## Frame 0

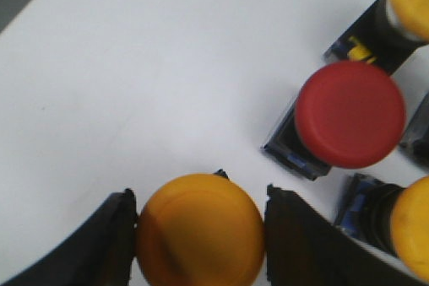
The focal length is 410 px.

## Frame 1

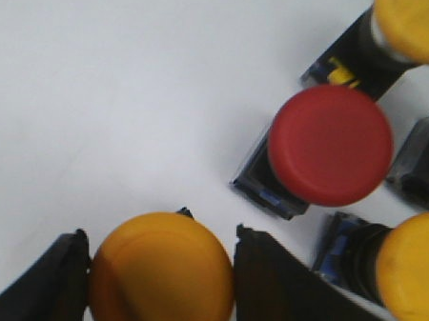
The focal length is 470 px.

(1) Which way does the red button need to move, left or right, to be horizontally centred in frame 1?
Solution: left
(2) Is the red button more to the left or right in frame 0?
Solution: right
